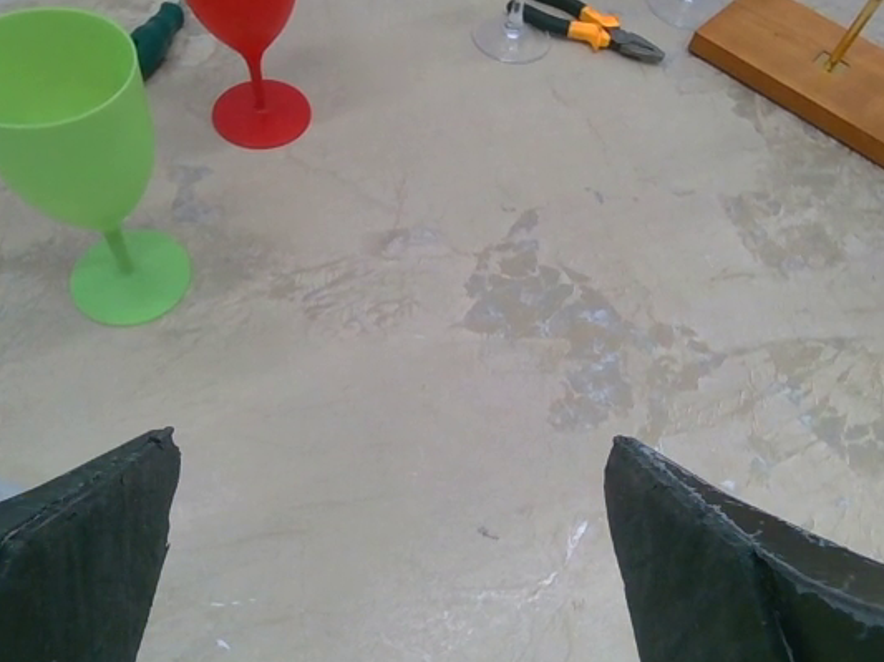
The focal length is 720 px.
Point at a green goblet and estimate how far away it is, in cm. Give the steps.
Location: (40, 75)
Edges: (5, 15), (182, 297)
Apparent size = sqrt((182 - 5)^2 + (297 - 15)^2) = 333 px
True size: about 18.1 cm
Distance = focal length * true size / apparent size = 720 * 18.1 / 333 = 39.1 cm
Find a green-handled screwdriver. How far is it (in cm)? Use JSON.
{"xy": [153, 35], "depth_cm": 55.0}
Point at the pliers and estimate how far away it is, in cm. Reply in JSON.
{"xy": [592, 27], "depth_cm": 61.7}
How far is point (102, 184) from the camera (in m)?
0.343
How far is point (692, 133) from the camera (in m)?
0.582
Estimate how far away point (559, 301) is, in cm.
48.0
